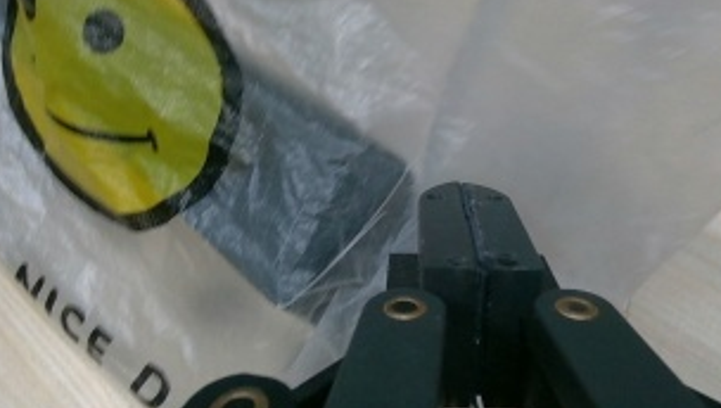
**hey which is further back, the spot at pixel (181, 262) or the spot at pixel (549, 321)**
spot at pixel (181, 262)

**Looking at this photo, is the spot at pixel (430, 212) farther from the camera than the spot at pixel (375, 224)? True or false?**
false

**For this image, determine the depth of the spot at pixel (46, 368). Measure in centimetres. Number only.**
20

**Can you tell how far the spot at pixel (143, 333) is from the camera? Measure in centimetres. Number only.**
19

